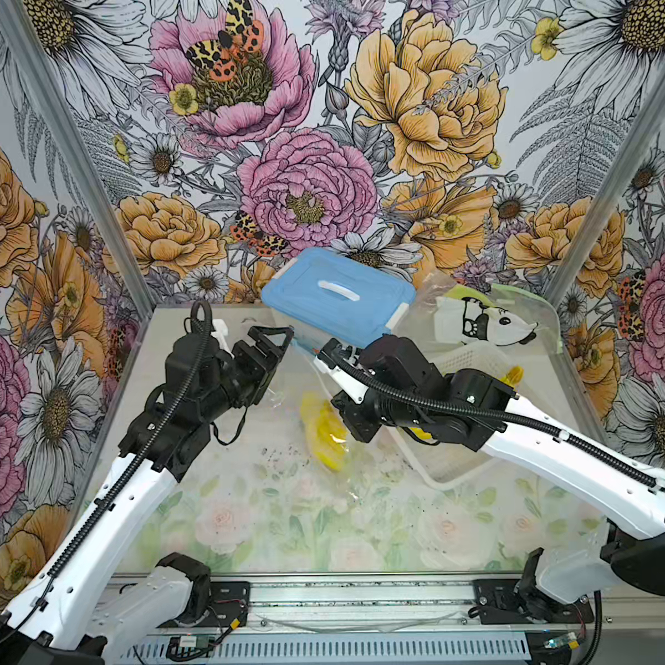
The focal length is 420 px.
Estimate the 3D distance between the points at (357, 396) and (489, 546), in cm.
48.2
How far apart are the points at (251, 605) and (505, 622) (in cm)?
45.1
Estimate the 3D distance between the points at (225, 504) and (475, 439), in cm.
60.1
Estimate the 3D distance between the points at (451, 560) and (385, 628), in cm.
17.2
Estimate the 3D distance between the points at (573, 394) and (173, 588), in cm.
98.3
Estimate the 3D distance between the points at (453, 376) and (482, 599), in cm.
49.1
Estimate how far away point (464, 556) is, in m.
0.82
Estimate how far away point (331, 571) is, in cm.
79.4
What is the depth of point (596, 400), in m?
1.07
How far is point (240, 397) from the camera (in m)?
0.60
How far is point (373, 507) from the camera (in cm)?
87.2
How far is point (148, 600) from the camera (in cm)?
56.1
